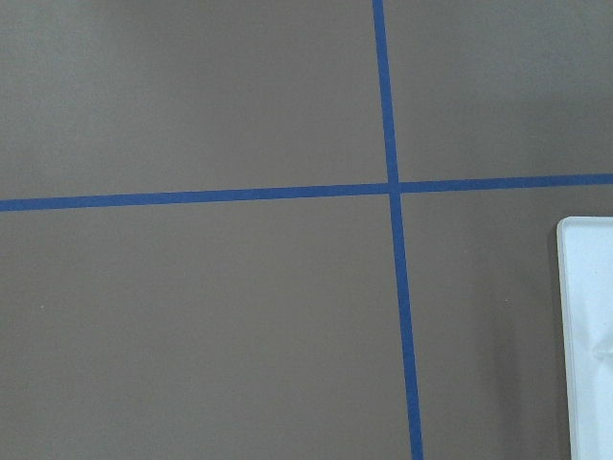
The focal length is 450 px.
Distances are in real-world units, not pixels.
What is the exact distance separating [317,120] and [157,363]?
10.07 inches

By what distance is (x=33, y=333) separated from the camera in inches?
14.72

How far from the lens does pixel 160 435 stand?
0.368 m

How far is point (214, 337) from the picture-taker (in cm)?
38.0

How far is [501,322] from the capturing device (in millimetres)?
393

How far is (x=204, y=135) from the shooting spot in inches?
15.91

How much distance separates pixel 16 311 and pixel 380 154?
0.344 metres

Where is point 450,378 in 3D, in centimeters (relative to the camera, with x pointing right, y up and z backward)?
(12.4, -12.5, -38.4)

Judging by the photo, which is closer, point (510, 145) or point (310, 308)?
point (310, 308)

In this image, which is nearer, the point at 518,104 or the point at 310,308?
the point at 310,308

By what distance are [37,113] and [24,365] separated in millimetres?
220

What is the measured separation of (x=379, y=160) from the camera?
0.409 metres

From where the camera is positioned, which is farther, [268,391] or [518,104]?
[518,104]

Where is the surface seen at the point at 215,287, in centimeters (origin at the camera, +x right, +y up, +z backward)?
(-7.9, -4.8, -38.6)

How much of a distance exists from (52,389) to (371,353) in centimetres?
26.9

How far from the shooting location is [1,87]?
0.401 metres

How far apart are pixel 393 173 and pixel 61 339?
321 mm

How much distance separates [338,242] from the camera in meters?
0.397

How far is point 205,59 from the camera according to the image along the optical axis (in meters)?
0.414

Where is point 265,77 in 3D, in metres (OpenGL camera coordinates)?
(-0.038, 0.145, -0.414)

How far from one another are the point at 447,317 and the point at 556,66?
0.265 meters
